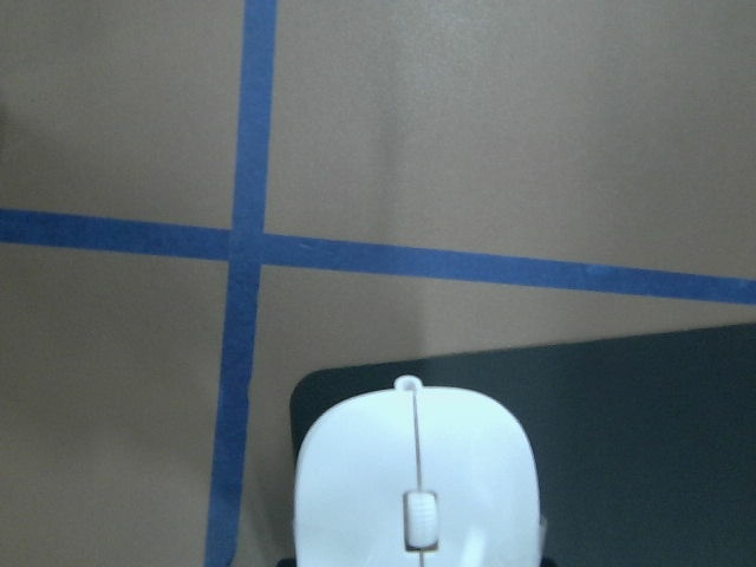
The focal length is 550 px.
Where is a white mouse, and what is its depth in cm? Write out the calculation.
Position in the image: (416, 475)
Edge pixels: (297, 471), (535, 471)
Size in pixels = 535 − 297 = 238 px
Actual size ≈ 5.4 cm
Depth = focal length × actual size / size in pixels = 550 × 5.4 / 238 = 12.5 cm
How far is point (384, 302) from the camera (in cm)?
18.6
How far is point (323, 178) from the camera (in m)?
0.180
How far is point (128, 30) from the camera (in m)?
0.165
